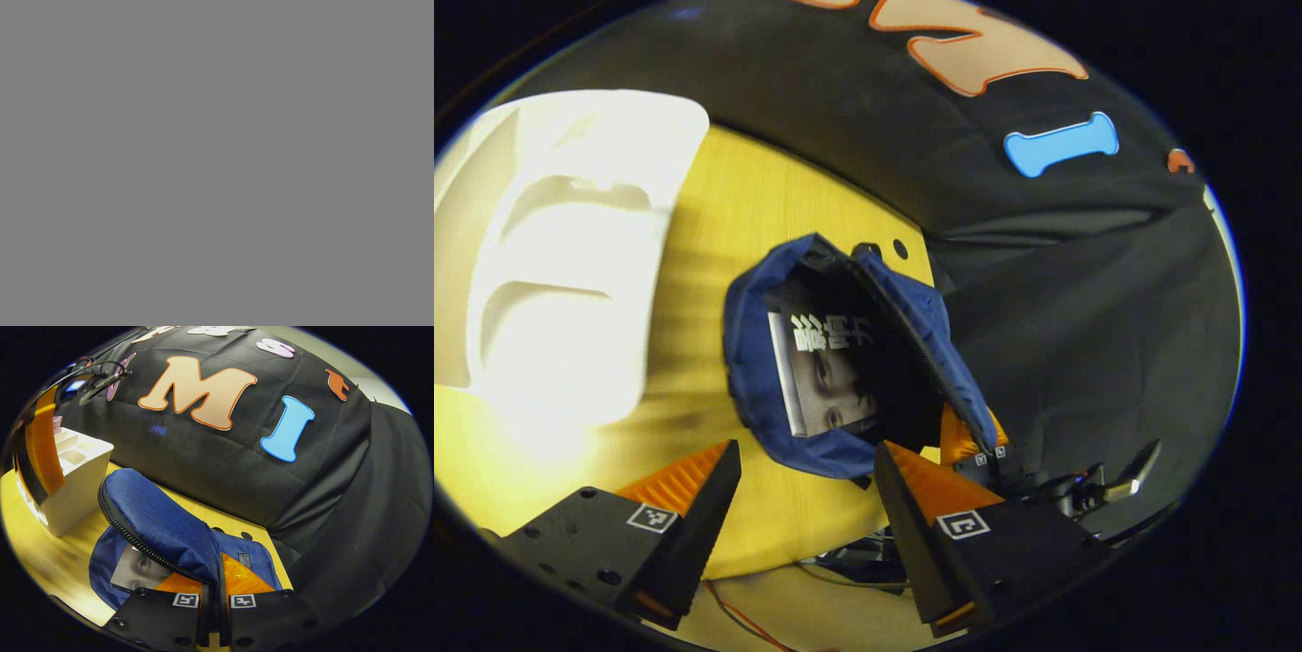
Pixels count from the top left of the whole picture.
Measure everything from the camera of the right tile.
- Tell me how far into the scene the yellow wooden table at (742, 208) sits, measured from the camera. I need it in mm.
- approximately 339 mm
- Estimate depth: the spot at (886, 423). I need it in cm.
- approximately 37.0 cm
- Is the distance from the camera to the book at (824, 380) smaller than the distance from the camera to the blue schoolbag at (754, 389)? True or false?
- false
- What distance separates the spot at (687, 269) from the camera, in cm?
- approximately 26.6 cm
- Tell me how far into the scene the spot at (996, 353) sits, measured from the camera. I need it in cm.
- approximately 85.5 cm
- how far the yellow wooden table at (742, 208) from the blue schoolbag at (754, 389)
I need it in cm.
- approximately 27.4 cm
